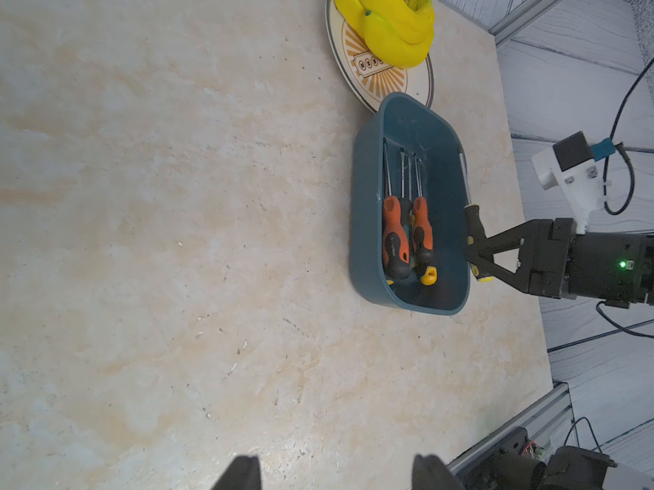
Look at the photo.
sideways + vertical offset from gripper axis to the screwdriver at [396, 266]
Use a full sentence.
The sideways and vertical offset from the gripper's axis to the screwdriver at [396, 266] is 0.080 m right and 0.074 m down.
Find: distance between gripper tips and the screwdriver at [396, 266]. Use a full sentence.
The gap between the jaw tips and the screwdriver at [396, 266] is about 0.293 m.
